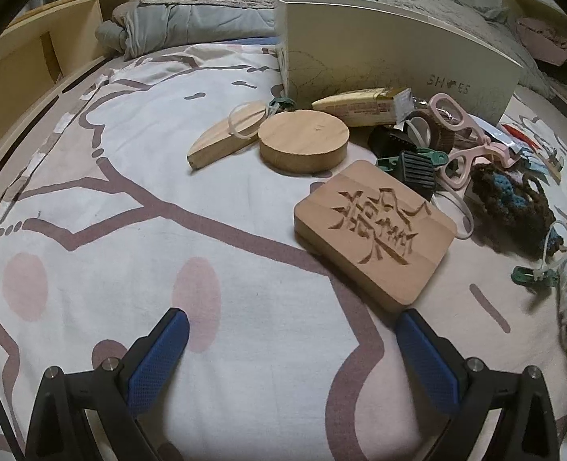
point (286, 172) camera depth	16 centimetres
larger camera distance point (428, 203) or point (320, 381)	point (428, 203)
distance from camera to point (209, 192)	15 centimetres
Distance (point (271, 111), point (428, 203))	15 centimetres
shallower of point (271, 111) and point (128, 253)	point (128, 253)
